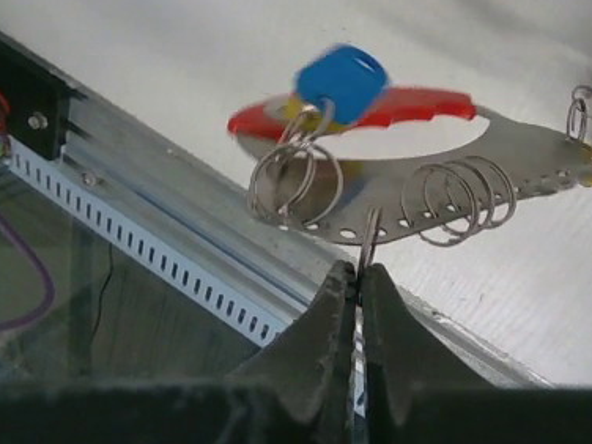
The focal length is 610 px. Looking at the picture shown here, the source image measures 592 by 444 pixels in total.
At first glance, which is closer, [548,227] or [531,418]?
[531,418]

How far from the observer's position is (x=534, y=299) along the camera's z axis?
1.121 ft

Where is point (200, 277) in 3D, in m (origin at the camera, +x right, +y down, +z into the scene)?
(-0.071, 0.042, 0.481)

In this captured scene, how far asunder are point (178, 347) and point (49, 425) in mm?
542

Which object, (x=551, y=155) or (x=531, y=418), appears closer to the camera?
(x=531, y=418)

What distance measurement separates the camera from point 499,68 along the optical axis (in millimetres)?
293

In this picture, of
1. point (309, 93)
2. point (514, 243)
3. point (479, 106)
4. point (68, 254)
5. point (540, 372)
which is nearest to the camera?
point (309, 93)

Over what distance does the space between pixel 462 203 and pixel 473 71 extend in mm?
141

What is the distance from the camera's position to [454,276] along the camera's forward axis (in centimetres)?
36.2

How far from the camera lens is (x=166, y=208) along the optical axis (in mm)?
468

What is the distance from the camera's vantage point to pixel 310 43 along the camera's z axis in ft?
1.120

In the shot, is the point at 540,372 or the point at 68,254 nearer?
the point at 540,372

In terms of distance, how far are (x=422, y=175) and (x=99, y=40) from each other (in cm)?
30.7

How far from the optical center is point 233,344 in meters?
0.501

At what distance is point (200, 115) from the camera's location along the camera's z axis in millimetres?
406

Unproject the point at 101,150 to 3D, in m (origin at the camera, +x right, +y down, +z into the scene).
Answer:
(-0.144, -0.054, 0.474)

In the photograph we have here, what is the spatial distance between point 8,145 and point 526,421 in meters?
0.561

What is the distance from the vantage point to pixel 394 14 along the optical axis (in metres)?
0.309

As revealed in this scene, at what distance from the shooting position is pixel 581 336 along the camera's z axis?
0.337 meters

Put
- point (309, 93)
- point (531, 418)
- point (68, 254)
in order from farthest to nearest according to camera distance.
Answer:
point (68, 254) → point (309, 93) → point (531, 418)

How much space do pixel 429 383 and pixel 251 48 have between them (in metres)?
0.316

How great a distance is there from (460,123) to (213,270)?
23.3 centimetres

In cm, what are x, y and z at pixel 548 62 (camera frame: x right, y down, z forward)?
(12.1, -7.7, 28.0)
